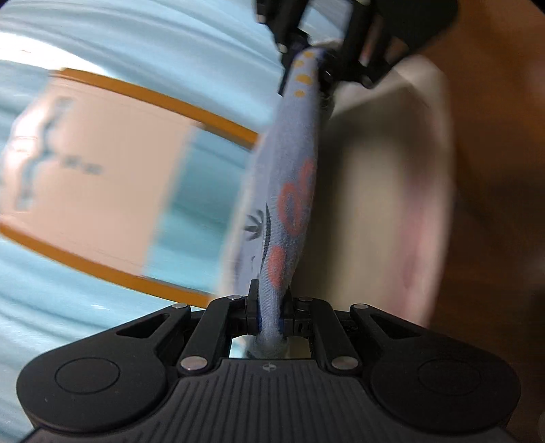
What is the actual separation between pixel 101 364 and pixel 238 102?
0.844m

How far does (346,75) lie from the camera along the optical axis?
17.8 centimetres

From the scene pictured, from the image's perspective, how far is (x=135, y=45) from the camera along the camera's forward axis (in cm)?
59.9

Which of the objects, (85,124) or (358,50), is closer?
(358,50)

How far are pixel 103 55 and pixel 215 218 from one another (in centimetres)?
72.2

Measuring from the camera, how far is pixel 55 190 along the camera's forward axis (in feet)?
1.470

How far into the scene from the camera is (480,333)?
10.6 centimetres

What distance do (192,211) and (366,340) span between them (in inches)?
26.57

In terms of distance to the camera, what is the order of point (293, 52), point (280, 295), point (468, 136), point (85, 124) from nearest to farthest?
1. point (280, 295)
2. point (468, 136)
3. point (293, 52)
4. point (85, 124)

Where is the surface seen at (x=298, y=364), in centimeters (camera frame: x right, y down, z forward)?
(0.7, 3.5, 6.2)

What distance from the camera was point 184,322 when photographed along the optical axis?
0.086 metres

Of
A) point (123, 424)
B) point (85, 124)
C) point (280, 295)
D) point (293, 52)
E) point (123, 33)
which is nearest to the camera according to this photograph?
point (123, 424)

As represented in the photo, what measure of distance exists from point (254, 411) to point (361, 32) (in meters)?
0.210

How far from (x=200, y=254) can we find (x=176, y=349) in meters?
0.654

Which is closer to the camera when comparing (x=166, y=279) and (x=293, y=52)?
(x=293, y=52)

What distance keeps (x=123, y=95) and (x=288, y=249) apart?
0.661 metres

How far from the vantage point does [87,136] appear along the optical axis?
47.7 cm

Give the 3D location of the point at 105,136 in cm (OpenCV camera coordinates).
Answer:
(-40.8, -23.2, 50.1)

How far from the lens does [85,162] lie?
1.589 feet

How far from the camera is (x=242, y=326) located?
103mm

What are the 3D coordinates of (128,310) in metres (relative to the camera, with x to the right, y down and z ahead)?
(-0.354, 0.197, 0.544)

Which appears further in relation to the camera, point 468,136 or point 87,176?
point 87,176

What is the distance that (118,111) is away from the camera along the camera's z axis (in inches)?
19.97
